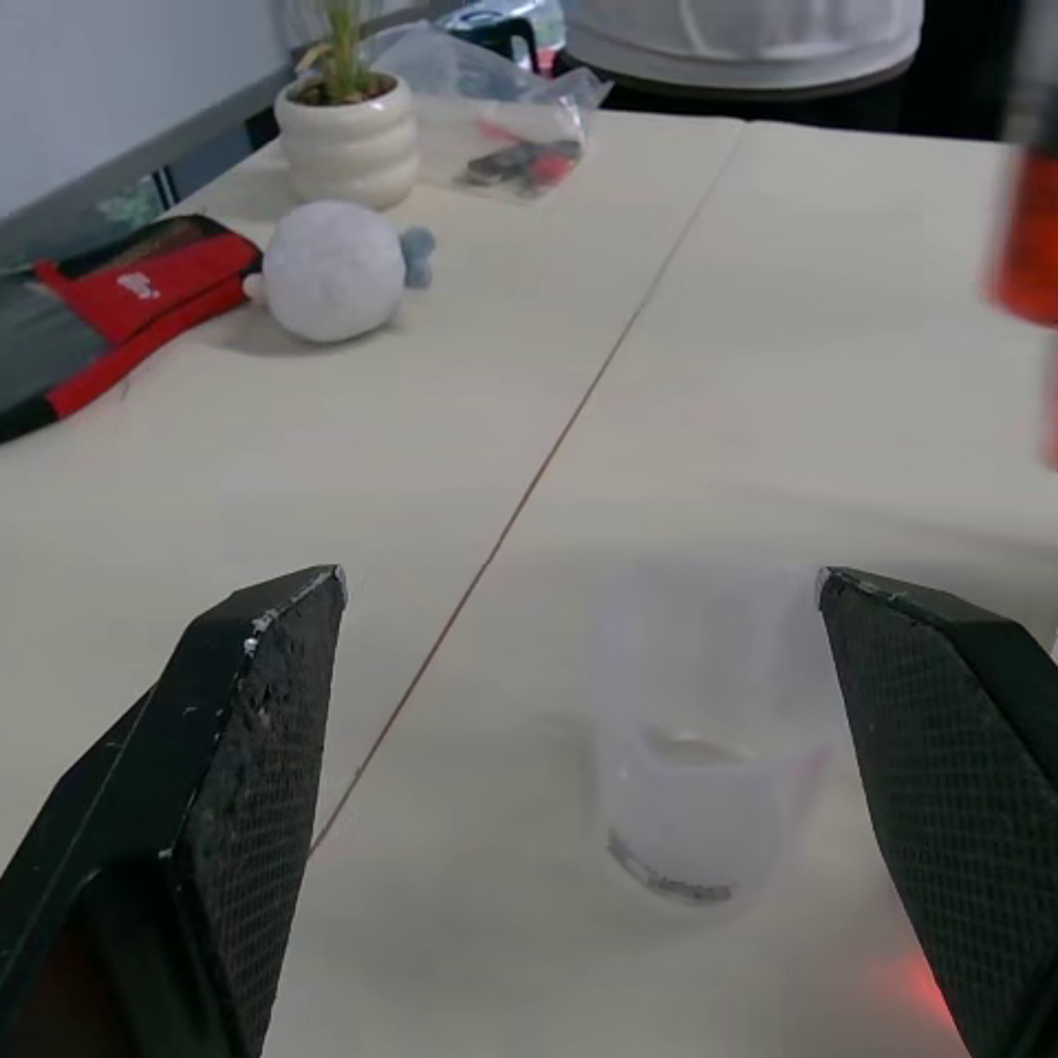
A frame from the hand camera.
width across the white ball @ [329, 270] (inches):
3.1
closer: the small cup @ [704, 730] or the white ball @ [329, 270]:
small cup
